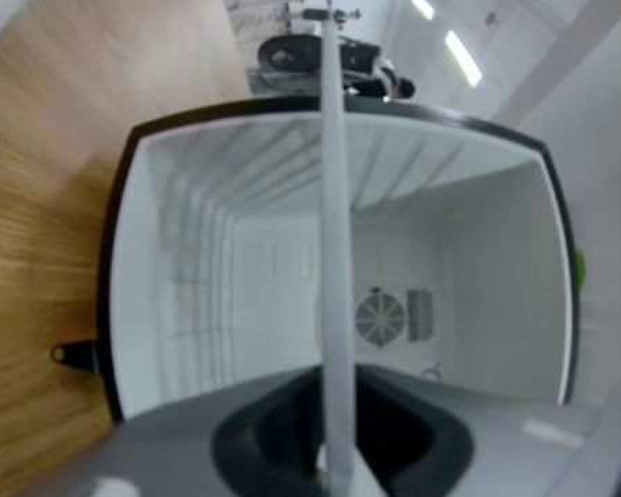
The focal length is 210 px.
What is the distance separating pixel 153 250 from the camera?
6.98 inches

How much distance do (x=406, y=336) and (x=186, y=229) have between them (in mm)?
349

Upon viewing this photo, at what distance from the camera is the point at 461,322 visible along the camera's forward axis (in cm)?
27.0

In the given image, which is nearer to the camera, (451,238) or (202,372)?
(202,372)

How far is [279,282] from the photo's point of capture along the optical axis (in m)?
0.325

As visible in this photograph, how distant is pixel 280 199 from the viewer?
11.15 inches

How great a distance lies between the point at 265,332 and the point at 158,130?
291 mm

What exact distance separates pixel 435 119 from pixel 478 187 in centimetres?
13.0

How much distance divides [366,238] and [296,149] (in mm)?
194

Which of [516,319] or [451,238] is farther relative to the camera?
[451,238]

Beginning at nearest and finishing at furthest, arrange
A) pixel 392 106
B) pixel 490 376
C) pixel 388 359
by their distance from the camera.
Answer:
pixel 392 106 < pixel 490 376 < pixel 388 359

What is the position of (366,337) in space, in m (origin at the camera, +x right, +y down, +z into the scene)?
(0.086, 0.140, 0.301)

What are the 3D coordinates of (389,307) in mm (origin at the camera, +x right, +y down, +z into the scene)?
(126, 94, 308)

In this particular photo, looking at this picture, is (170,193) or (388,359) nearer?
(170,193)

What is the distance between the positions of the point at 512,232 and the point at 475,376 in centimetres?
21.4

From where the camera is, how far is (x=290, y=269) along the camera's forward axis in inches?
12.92

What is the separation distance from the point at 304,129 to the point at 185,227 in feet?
0.554

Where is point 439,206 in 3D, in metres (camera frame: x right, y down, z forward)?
(0.195, -0.067, 0.279)

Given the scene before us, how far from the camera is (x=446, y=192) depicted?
0.785ft

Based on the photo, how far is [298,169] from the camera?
0.215m

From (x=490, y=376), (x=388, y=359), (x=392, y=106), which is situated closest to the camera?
(x=392, y=106)

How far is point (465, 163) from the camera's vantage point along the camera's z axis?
180mm

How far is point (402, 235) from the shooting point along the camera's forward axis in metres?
0.329
